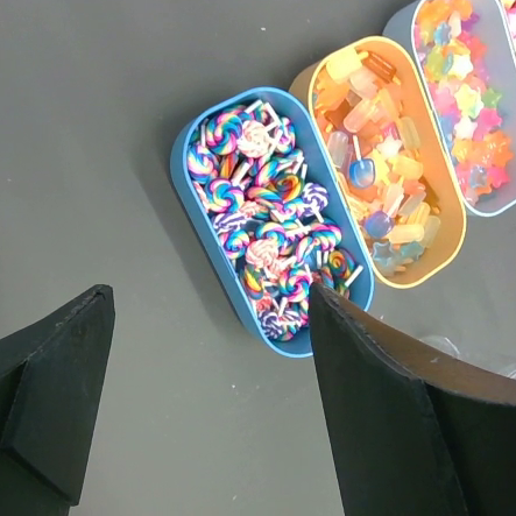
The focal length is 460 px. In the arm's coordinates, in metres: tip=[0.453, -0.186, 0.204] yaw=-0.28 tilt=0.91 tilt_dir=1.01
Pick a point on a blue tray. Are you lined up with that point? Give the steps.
Blue tray: at (284, 103)
Where the gripper would land, going straight down: (125, 262)
Error right in the image ≈ 0.107 m
Error up in the image ≈ 0.111 m
Image right, in the arm's axes = (cos(yaw), sin(yaw)) = (cos(-0.28), sin(-0.28)) = (0.961, -0.276)
Image up, in the arm's axes = (-sin(yaw), cos(yaw)) = (0.276, 0.961)
Move = error right · image right + error up · image up = 0.107 · (0.961, -0.276) + 0.111 · (0.276, 0.961) = (0.133, 0.077) m
Target = tip + move = (0.453, -0.186) + (0.133, 0.077) = (0.586, -0.109) m
Distance to move = √(0.133² + 0.077²) = 0.154 m
Lined up (within 0.02 m)? 0.154 ≥ 0.02, so no
